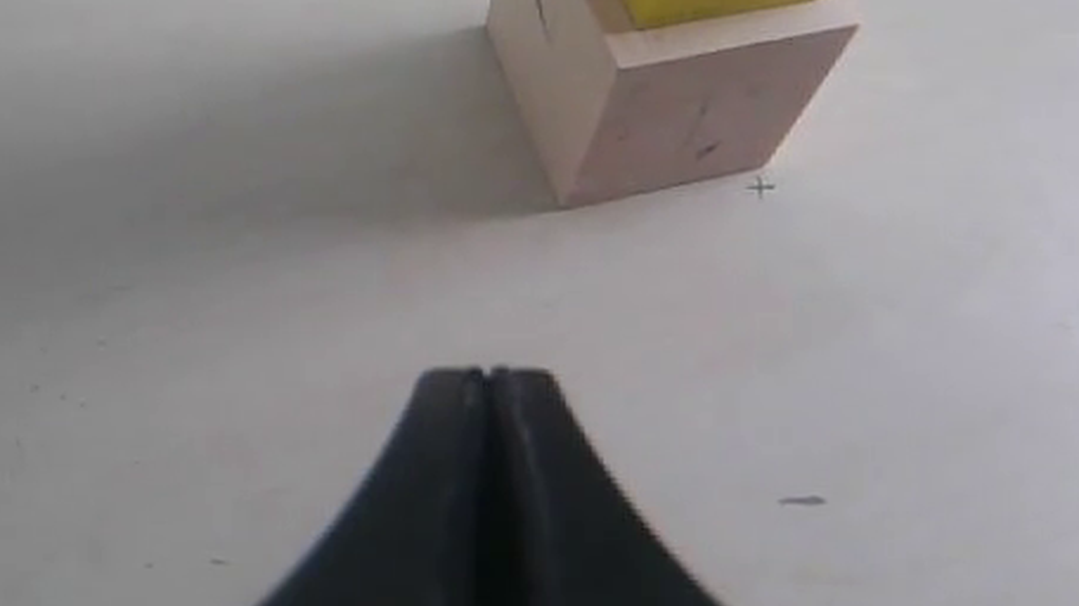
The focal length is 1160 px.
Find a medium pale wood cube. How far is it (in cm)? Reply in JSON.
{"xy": [635, 110], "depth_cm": 33.6}
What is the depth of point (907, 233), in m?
0.40
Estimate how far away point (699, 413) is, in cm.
34.7
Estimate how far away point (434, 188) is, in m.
0.38
